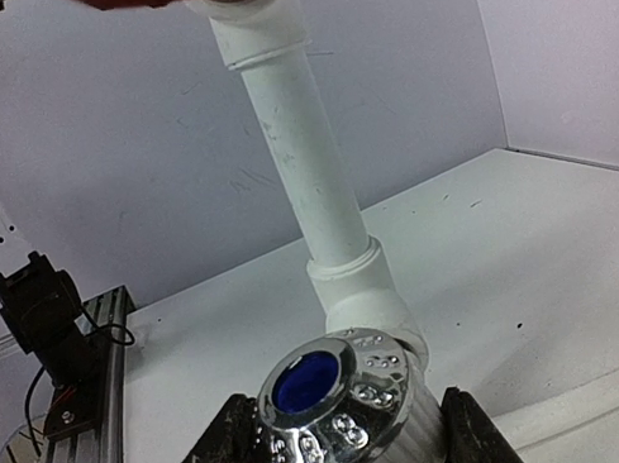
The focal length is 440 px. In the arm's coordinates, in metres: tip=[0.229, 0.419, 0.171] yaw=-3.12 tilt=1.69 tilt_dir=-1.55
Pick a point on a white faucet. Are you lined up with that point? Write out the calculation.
White faucet: at (333, 411)
Where the gripper would land if lowered straight down: (357, 414)
Error right in the picture ≈ -0.005 m
Error up in the picture ≈ -0.013 m
Picture right, in the arm's axes = (cos(yaw), sin(yaw)) = (cos(-3.12), sin(-3.12)) = (-1.000, -0.022)
Picture up, in the arm's axes = (-sin(yaw), cos(yaw)) = (0.022, -1.000)
Move = error right × picture right + error up × picture up = -0.005 × (-1.000, -0.022) + (-0.013) × (0.022, -1.000) = (0.005, 0.013) m
Target = tip + move = (0.229, 0.419) + (0.005, 0.013) = (0.234, 0.432) m
Length of the move = √(0.005² + 0.013²) = 0.014 m
Lined up (within 0.02 m)? 0.014 < 0.02, so yes
